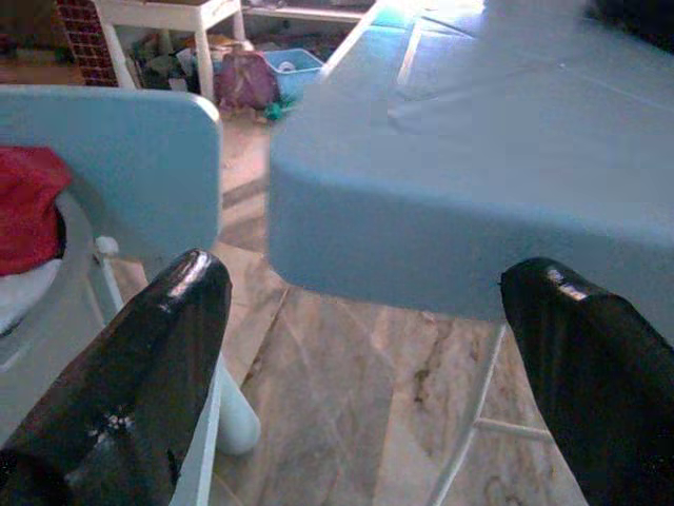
The surface at (323,146) is at a depth of 12.2 cm.
The surface at (413,96) is at a depth of 16.3 cm.
The surface at (78,148) is at a depth of 42.8 cm.
The surface at (13,167) is at a depth of 36.2 cm.
The surface at (520,234) is at a depth of 10.2 cm.
The surface at (194,148) is at a depth of 43.2 cm.
From the viewpoint of this photo, the surface at (201,309) is 8.2 cm away.
The vector from the surface at (201,309) to the surface at (413,96) has a length of 12.1 cm.
